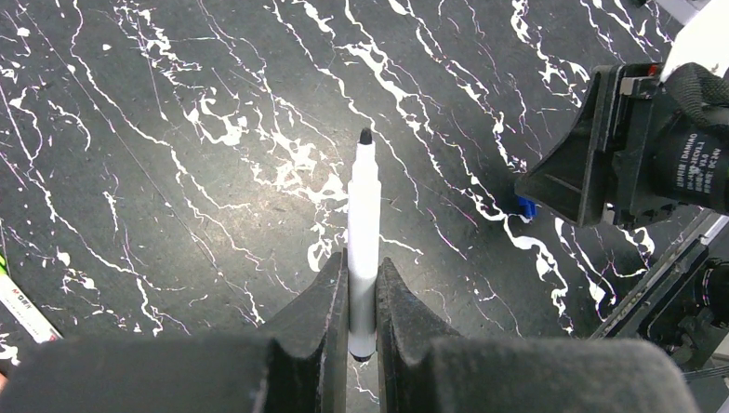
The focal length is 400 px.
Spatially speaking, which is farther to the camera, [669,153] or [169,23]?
[169,23]

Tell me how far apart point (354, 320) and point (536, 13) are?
0.385 m

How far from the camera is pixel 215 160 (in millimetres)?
288

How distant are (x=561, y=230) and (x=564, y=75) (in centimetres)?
15.1

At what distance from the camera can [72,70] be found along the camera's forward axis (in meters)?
0.272

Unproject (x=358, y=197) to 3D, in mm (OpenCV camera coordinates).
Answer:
(-2, -2, 109)

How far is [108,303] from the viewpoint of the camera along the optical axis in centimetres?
25.7

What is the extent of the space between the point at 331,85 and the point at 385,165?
7.6cm

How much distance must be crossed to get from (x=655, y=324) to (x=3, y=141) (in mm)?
534

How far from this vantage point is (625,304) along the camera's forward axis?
1.194 feet

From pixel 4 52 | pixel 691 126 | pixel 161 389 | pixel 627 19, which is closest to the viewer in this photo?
pixel 161 389

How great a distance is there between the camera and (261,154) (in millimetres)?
298

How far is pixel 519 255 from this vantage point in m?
0.343

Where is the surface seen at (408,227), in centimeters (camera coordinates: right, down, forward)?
(3.5, 1.7, 32.0)

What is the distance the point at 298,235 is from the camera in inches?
11.63

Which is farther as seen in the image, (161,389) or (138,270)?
(138,270)

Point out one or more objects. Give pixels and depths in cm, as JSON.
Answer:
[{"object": "green-and-white pen", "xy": [19, 305], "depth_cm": 23.8}, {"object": "white pen", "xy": [363, 221], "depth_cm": 11.2}]

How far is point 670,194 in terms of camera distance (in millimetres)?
226
